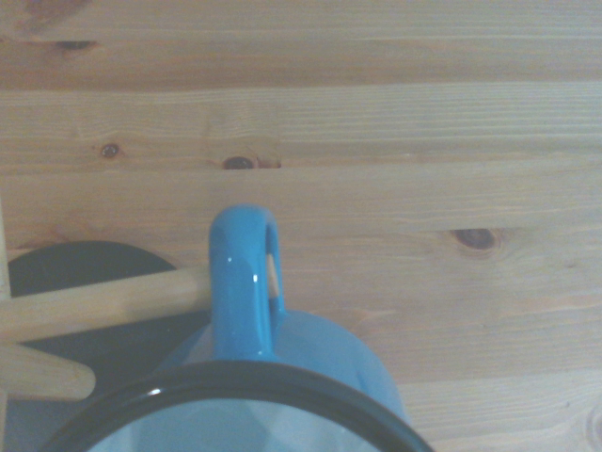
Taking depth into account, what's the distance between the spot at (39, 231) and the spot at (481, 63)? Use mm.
about 310 millimetres

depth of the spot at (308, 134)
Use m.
about 0.374 metres

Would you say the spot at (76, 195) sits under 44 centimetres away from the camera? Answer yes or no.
yes

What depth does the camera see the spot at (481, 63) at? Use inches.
about 15.8 inches

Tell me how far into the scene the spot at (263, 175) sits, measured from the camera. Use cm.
about 36.3 centimetres

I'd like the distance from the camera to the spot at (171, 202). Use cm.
about 35.3 centimetres

